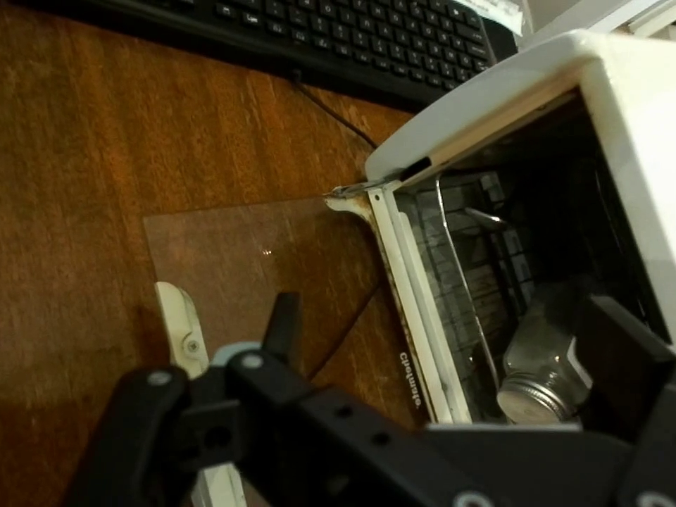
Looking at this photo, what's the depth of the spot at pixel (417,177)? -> That's 35.6cm.
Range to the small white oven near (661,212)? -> 23.5cm, roughly.
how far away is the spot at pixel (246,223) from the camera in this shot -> I'd say 34.7cm.
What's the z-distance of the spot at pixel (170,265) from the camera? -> That's 31.3cm.
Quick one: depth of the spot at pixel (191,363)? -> Looks like 27.0cm.
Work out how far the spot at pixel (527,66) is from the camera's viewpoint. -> I'd say 26.3cm.
